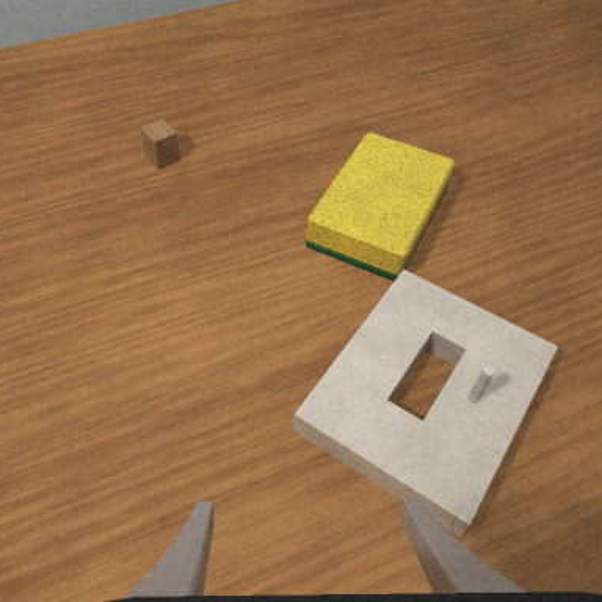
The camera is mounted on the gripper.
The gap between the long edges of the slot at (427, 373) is 2.2cm.
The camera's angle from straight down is 38 degrees.
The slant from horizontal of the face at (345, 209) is 0 degrees.
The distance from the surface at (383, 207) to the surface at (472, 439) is 16.7cm.
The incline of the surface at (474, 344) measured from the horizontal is 1 degree.
